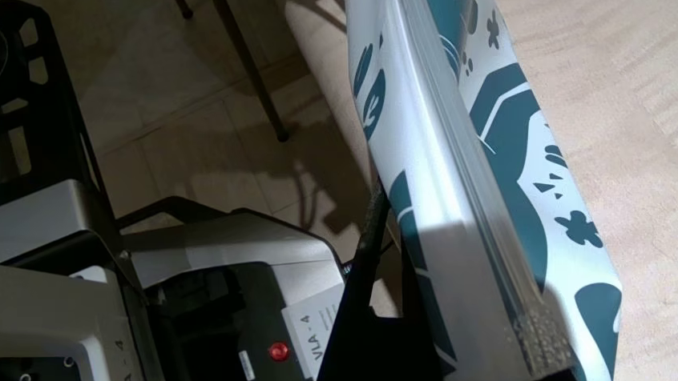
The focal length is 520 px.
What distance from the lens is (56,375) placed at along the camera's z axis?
1.492 ft

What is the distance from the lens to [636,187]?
0.223m

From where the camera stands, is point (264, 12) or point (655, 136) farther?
point (264, 12)

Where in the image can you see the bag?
(425, 129)

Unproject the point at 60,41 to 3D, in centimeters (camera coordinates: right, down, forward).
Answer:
(-68.1, -36.8, 131.0)

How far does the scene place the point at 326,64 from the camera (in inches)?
11.40

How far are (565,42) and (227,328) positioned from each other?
646 millimetres

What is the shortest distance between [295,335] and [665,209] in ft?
1.904

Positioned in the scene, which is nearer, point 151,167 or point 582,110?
point 582,110

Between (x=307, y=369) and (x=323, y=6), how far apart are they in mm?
543

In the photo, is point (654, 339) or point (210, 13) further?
point (210, 13)

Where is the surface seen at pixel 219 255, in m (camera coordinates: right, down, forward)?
(-0.174, 0.095, 0.783)

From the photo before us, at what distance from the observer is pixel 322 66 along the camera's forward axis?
0.292m

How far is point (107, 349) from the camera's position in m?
0.412

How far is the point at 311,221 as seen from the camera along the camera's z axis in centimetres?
102.5

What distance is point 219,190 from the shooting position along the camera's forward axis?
42.66 inches

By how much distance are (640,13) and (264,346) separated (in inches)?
24.87

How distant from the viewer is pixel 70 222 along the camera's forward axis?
1.536ft
